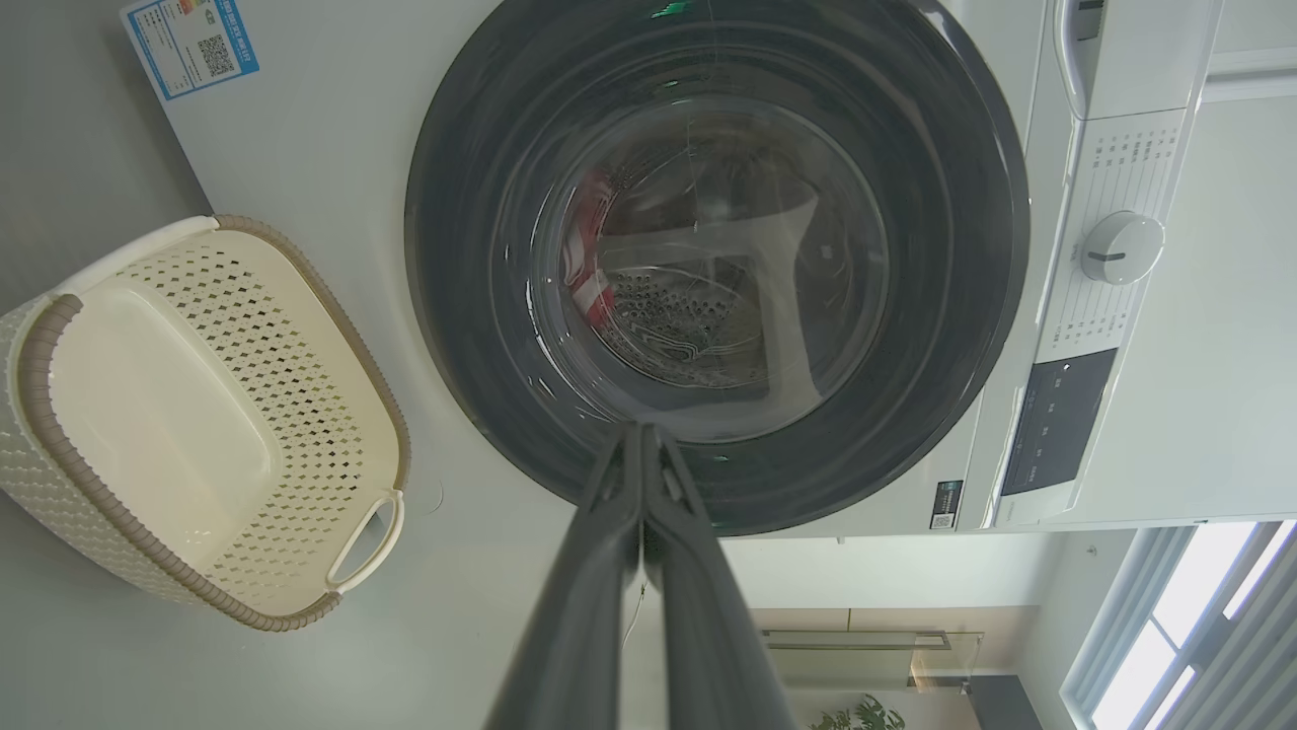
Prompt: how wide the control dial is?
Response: The control dial is approximately 1.9 inches in width.

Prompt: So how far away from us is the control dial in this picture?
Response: The control dial sits 12.8 inches from the camera.

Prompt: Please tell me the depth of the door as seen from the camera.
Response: Seen from the camera, the door lies at a depth of 14.9 inches.

